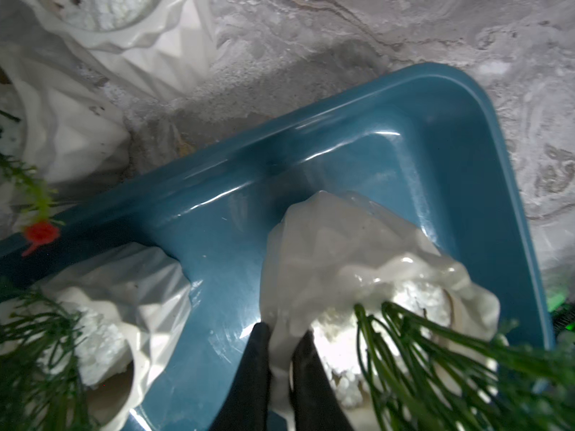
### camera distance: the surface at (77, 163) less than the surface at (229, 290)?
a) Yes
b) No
a

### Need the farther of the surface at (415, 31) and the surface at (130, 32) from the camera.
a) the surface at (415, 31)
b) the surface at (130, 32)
a

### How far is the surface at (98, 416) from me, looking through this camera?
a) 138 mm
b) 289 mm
a

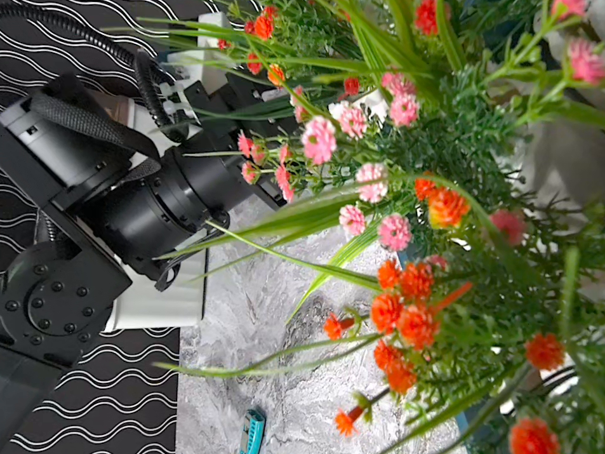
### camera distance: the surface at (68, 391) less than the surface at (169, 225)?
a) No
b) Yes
a

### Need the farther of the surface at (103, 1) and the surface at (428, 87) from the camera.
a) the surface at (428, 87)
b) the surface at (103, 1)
b

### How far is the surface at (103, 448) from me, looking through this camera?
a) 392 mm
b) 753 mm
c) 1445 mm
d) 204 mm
b

